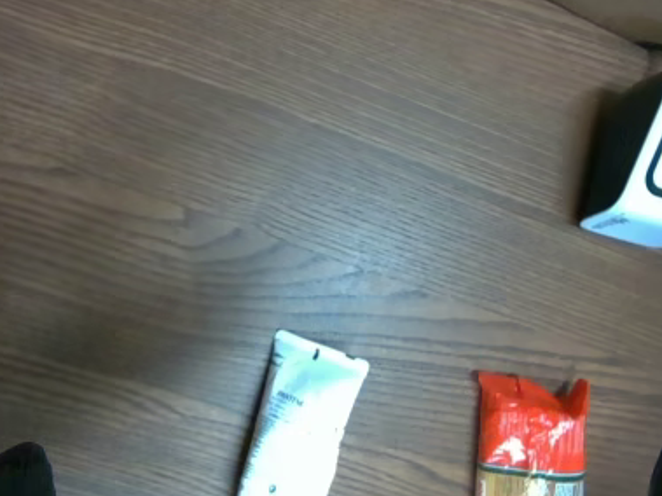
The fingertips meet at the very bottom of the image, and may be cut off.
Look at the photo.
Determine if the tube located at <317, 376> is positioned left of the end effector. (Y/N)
Y

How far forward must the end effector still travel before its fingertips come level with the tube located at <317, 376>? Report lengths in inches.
9.9in

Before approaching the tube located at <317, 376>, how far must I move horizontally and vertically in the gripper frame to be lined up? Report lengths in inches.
left 0.7in, then down 6.4in

